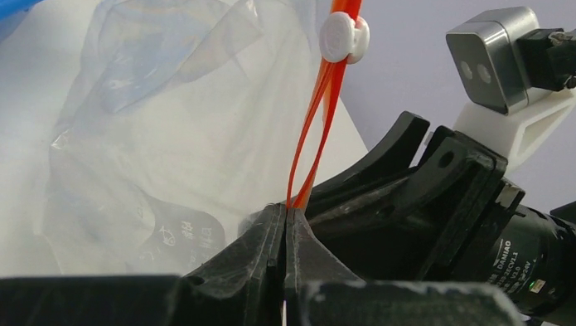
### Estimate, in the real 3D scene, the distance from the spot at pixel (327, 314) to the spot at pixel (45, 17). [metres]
0.469 metres

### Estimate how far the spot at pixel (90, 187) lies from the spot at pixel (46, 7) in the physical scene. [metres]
0.211 metres

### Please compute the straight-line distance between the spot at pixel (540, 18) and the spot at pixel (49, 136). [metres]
0.806 metres

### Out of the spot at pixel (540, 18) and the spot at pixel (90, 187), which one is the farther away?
The spot at pixel (540, 18)

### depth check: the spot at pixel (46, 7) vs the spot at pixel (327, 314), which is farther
The spot at pixel (46, 7)

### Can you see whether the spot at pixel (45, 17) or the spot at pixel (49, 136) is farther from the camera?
The spot at pixel (45, 17)

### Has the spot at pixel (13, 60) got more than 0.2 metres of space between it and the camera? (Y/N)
Y

